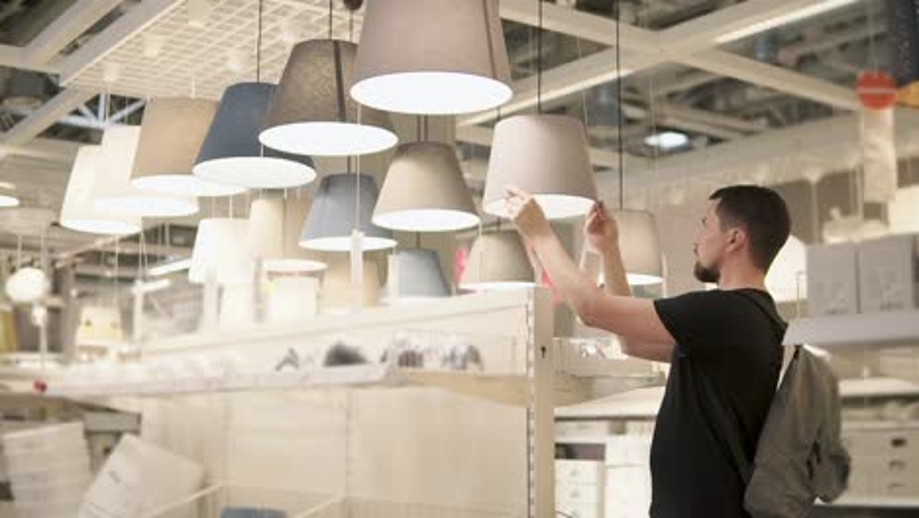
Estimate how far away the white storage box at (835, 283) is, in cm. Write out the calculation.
Endpoints: (831, 244), (831, 314)
Physical size ≈ 10.7 cm
Size in pixels = 314 - 244 = 70 px
Focal length ≈ 1210 px
Depth = focal length · physical size / size in pixels = 1210 · 10.7 / 70 = 185.0 cm
